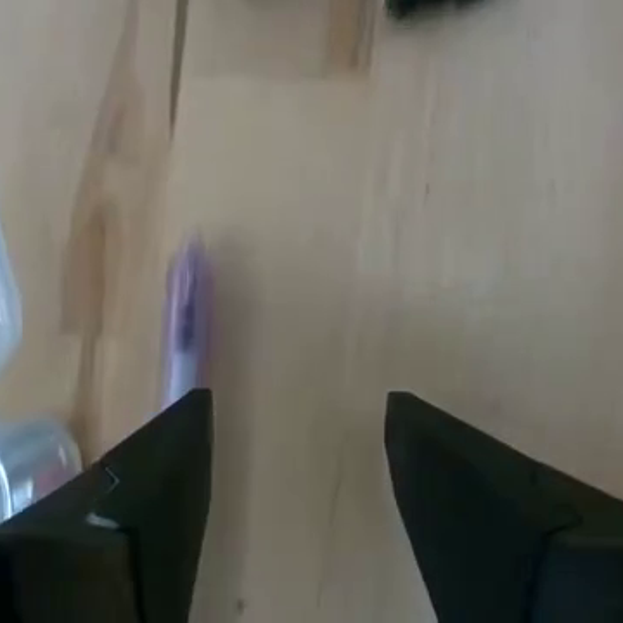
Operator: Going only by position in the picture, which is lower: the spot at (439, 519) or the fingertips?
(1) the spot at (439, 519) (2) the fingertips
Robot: (1) the spot at (439, 519)
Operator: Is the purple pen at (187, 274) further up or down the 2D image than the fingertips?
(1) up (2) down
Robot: (1) up
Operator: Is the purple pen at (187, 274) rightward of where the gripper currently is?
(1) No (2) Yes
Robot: (1) No
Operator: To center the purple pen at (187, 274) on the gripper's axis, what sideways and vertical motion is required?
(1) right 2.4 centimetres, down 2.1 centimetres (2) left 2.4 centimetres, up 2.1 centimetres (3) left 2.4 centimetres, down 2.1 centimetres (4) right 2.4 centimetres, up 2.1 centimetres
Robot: (2) left 2.4 centimetres, up 2.1 centimetres
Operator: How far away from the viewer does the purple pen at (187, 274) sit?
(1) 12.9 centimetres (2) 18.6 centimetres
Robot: (1) 12.9 centimetres
